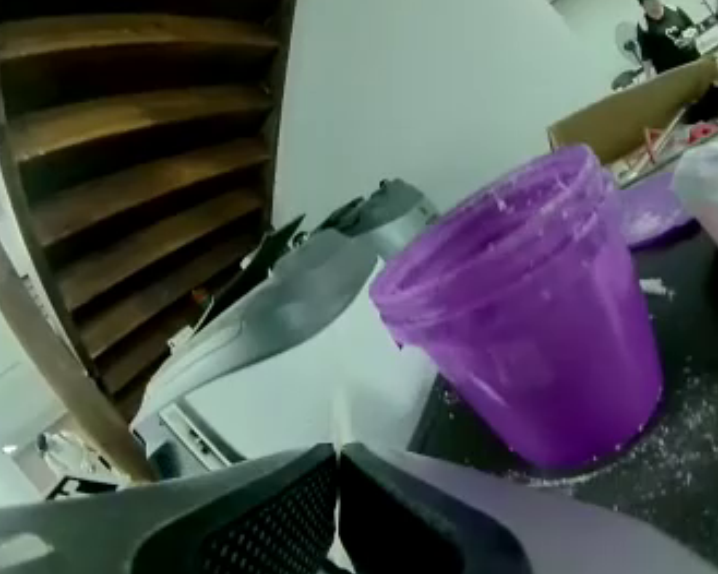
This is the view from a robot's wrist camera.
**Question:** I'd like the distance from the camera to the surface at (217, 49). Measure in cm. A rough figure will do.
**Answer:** 107 cm

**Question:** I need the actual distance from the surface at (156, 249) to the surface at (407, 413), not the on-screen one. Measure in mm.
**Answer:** 1281 mm

